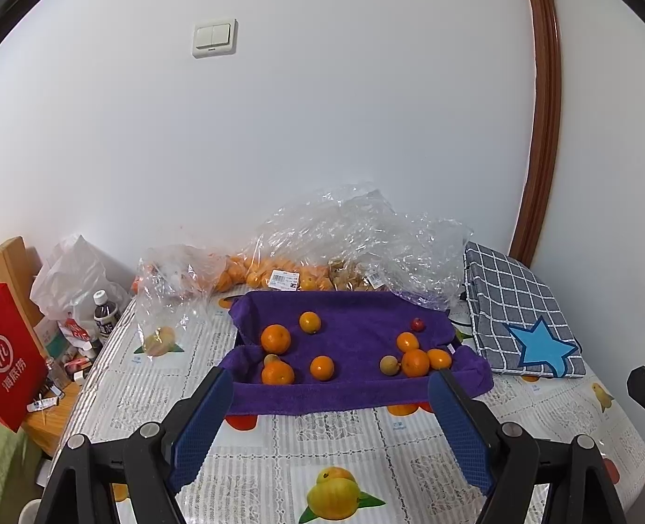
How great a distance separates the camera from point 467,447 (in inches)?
2.61

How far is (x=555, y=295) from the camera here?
22.27 inches

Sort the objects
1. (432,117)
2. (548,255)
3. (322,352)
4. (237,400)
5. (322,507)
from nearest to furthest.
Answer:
(322,507) → (237,400) → (322,352) → (432,117) → (548,255)

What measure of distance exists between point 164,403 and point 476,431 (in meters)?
0.365

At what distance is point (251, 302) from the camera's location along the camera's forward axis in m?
0.462

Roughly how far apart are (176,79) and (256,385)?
59.8 centimetres

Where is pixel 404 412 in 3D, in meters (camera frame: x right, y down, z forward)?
(0.103, 0.189, 0.315)

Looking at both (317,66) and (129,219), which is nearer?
(317,66)

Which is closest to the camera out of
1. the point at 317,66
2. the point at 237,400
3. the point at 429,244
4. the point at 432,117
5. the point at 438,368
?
the point at 237,400

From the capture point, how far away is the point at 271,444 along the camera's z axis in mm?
268

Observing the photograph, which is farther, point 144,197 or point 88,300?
point 144,197

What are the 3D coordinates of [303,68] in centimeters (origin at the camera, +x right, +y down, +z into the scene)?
(-4.1, -39.7, 48.7)

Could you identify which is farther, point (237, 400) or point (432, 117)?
point (432, 117)

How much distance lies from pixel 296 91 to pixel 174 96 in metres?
0.258

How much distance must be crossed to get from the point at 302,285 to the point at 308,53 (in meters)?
0.478

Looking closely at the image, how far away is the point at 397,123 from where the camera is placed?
21.92 inches

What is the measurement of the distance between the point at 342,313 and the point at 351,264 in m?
0.113

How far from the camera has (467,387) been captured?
0.325 metres

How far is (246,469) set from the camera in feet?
0.771

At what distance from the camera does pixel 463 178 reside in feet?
2.038

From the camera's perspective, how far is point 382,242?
1.814 ft

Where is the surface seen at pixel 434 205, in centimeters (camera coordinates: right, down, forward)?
(26.6, -14.1, 64.7)

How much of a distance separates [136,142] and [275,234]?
391 mm
